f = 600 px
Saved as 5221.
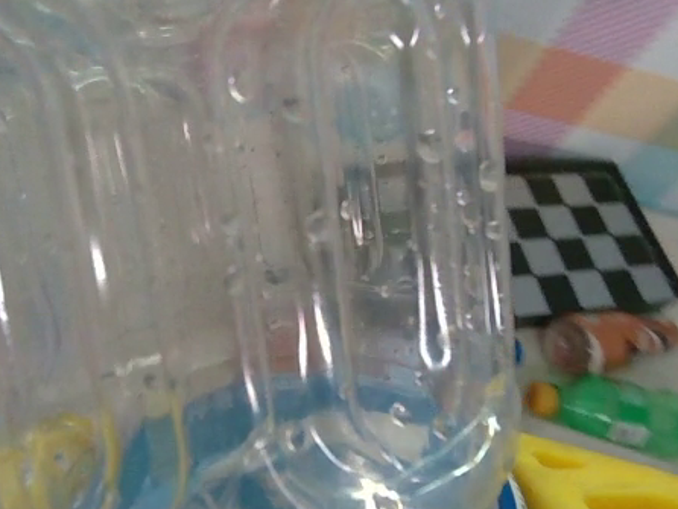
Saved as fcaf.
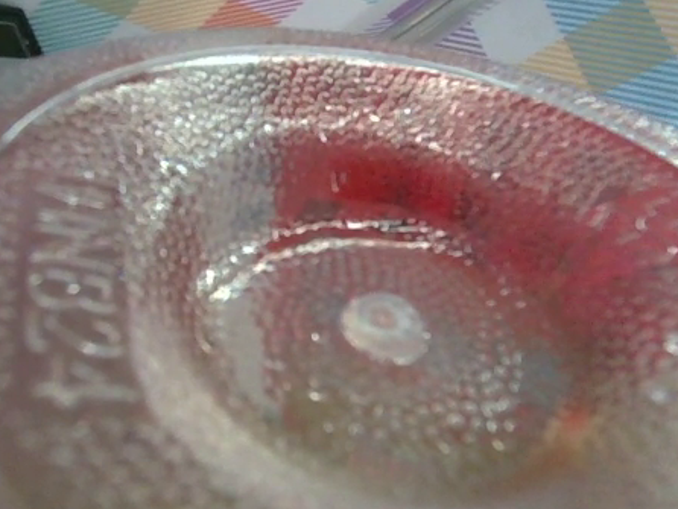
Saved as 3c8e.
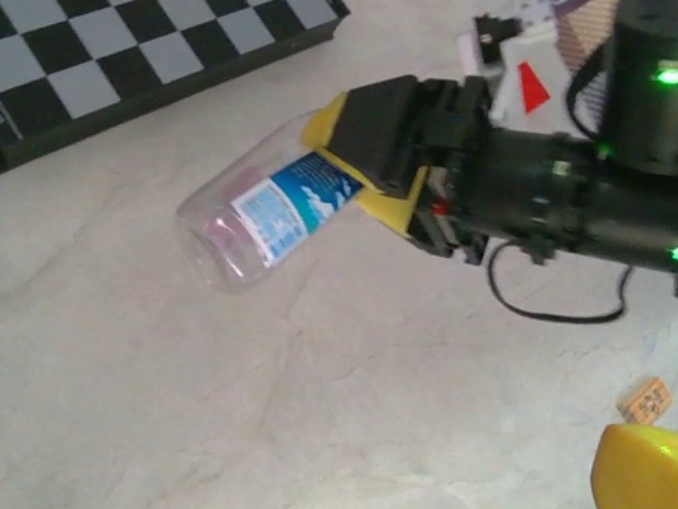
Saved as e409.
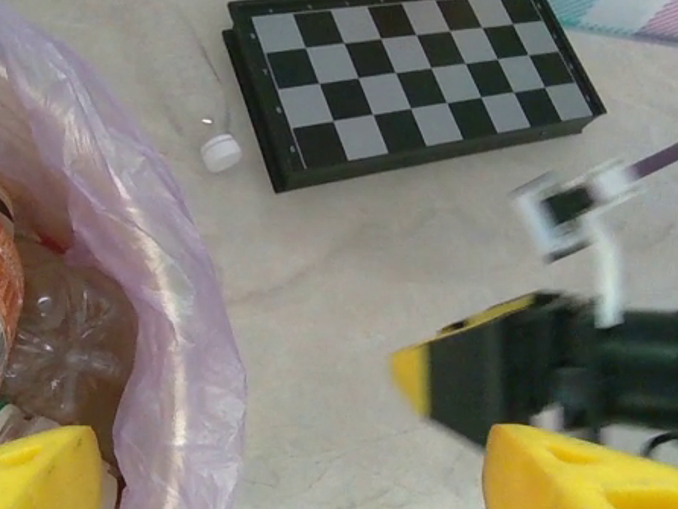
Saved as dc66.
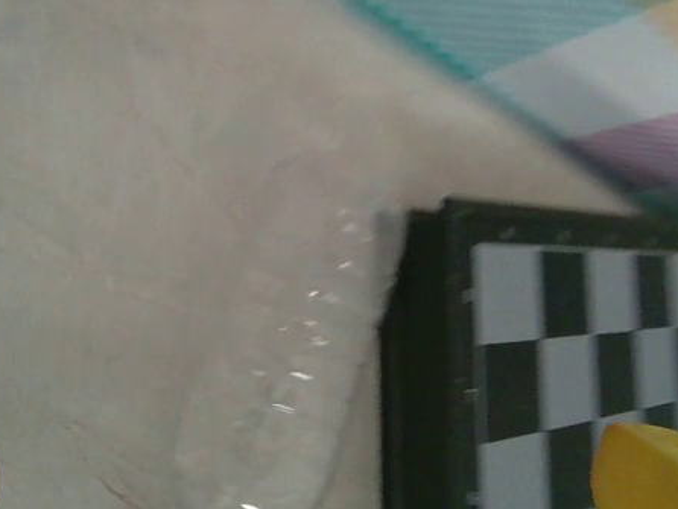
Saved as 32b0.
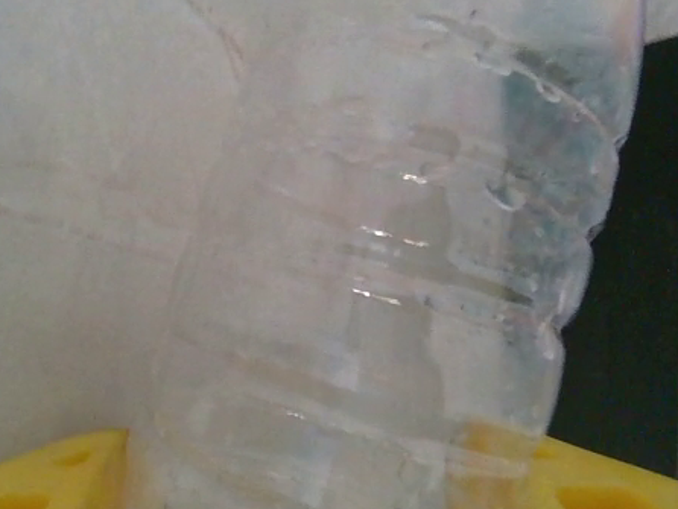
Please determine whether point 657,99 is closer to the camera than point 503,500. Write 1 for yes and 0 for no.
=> 0
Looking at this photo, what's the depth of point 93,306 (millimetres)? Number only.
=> 91
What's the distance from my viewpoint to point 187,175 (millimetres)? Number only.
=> 98
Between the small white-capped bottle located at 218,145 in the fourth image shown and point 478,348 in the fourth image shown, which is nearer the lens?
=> point 478,348 in the fourth image shown
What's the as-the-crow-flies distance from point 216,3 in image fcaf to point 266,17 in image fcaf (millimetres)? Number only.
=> 75
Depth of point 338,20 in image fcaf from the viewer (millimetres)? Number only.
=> 772
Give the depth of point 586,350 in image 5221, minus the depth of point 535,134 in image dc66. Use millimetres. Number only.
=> 201
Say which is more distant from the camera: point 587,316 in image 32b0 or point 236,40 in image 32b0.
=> point 587,316 in image 32b0
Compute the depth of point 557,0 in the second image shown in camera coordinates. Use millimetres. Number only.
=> 739
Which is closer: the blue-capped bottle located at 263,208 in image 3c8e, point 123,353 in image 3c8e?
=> blue-capped bottle located at 263,208 in image 3c8e
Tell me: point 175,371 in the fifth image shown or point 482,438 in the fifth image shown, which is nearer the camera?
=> point 175,371 in the fifth image shown
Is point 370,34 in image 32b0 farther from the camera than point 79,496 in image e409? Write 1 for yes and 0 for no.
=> 1
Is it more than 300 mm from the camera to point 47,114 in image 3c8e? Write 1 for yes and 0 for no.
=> 1
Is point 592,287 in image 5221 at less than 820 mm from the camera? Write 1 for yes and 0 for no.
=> 1
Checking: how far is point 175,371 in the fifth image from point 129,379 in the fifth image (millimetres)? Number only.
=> 17
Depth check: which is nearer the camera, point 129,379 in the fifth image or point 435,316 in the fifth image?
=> point 129,379 in the fifth image
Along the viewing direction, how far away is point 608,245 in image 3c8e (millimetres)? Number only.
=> 279
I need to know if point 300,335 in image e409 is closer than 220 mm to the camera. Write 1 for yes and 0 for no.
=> 0
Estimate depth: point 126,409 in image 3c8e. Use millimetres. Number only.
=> 413
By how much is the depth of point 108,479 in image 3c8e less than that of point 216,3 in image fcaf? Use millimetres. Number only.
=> 268
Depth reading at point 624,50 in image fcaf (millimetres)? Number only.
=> 701
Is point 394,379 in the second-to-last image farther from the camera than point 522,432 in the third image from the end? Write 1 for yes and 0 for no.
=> 1
